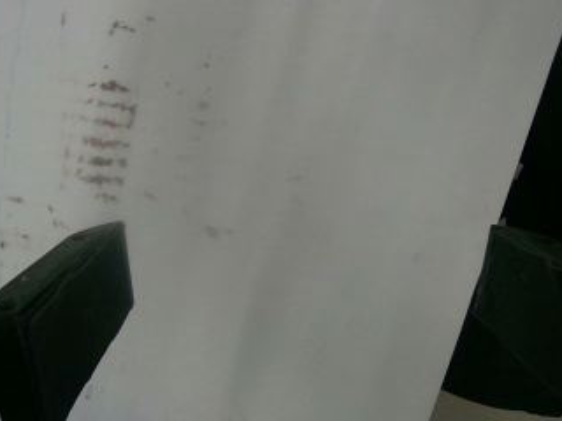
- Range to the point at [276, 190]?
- 226 mm
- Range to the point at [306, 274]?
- 233 mm
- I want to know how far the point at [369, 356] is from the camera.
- 240 mm
